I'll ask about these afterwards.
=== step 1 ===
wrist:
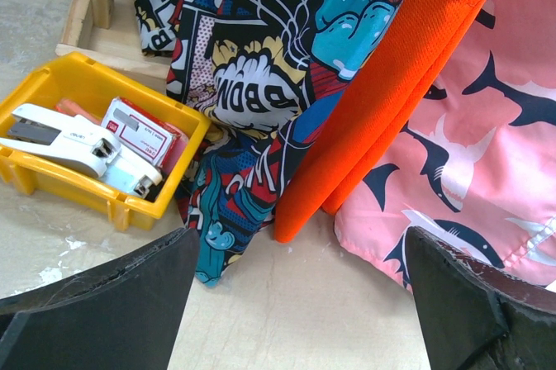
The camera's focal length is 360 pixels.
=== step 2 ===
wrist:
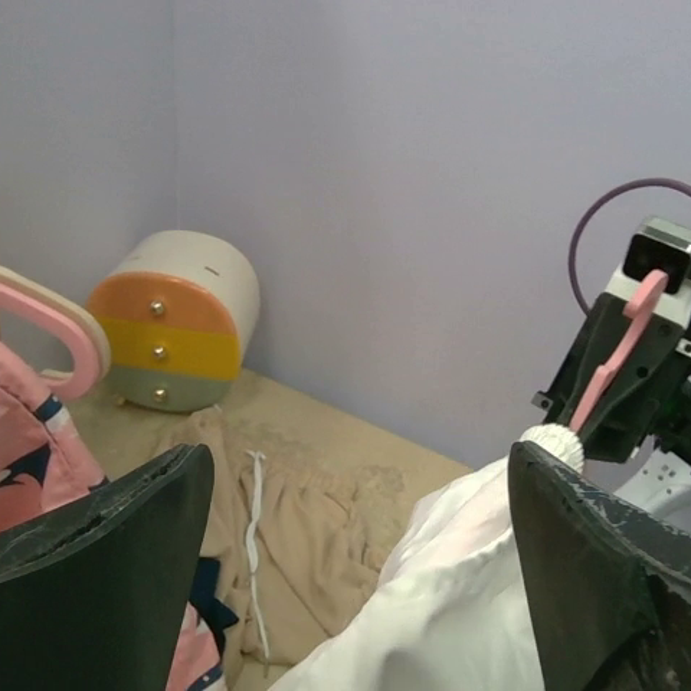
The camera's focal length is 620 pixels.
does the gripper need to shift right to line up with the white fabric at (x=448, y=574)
Yep
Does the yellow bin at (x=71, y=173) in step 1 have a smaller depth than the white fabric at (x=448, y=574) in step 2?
Nope
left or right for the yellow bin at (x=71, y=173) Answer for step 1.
left
